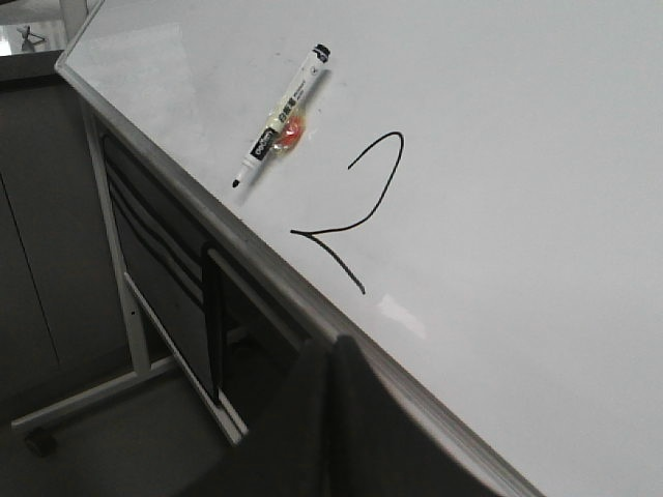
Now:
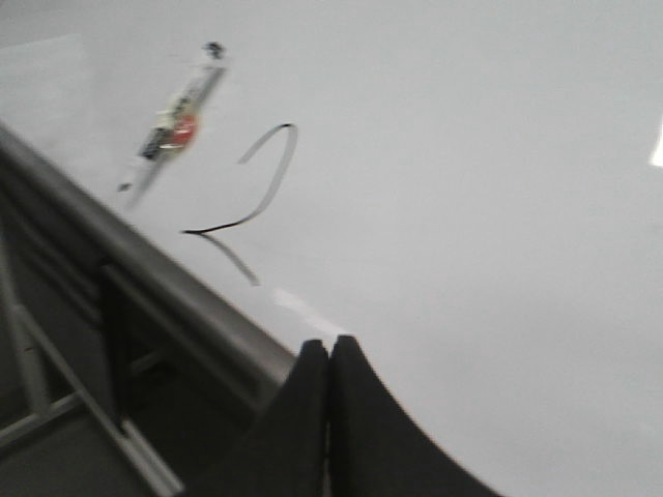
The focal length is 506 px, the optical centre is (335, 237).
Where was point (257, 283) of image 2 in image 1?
[364, 291]
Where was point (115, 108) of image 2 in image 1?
[224, 104]
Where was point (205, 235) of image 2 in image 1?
[313, 237]
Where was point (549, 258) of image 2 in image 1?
out of view
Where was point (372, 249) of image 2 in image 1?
[485, 267]
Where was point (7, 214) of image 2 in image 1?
[118, 192]
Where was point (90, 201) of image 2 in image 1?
[202, 195]
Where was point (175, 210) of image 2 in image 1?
[283, 210]
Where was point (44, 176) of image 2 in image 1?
[159, 167]
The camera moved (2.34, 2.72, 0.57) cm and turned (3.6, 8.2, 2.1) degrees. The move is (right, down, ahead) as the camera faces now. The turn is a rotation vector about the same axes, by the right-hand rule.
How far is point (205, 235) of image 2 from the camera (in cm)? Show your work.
Match in image 1: (313, 237)
Lens distortion: small
Corrected for the turn = (313, 237) rotated by (-3.6, -8.2, -2.1) degrees = (240, 271)
Disparity in y = 271 - 235 = 36 px
Pixels from centre = 271 - 237 = 34 px
Depth = (focal length × move down - pixels from centre × move ahead) / disparity = (506 × 2.72 - 34 × 0.57) / 36 = (1376.32 - 19.38) / 36 = 1356.94 / 36 = 37.7 cm
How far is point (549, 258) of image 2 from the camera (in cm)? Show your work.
Match in image 1: out of view, so can't triangulate
Depth by eye ≈ 25.4 cm
